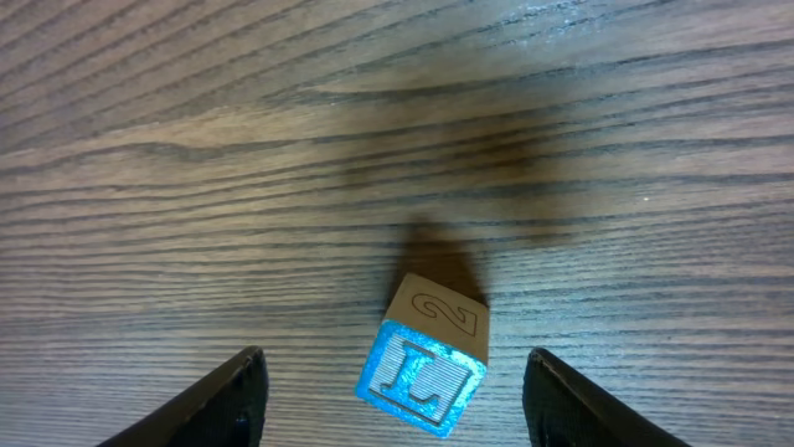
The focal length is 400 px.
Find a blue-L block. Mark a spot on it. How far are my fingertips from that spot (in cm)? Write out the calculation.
Where the fingertips would meet: at (392, 369), depth ≈ 9.5 cm
Blue-L block: at (419, 379), depth ≈ 10.8 cm
Forward = object depth - fingertip depth = 10.8 - 9.5 = 1.3 cm
Right of the fingertips ≈ 0.7 cm
Down from the fingertips ≈ 0.8 cm
Total distance = √(forward² + right² + down²) = √(1.3² + 0.7² + 0.8²) = 1.7 cm
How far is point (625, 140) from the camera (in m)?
0.108
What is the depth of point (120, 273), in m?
0.166
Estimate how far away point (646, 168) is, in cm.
10.9
